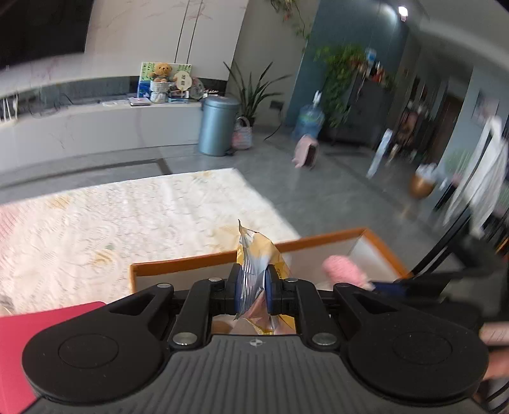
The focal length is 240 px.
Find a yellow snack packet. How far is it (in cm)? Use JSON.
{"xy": [254, 255], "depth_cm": 14.8}
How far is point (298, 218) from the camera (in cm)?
122.1
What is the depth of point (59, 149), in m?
1.075
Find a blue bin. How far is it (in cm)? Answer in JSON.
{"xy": [218, 126], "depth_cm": 147.1}
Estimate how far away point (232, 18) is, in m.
1.385
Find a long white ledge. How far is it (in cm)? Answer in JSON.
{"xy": [95, 124], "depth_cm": 115.9}
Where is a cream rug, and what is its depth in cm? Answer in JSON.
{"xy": [127, 217], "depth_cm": 35.5}
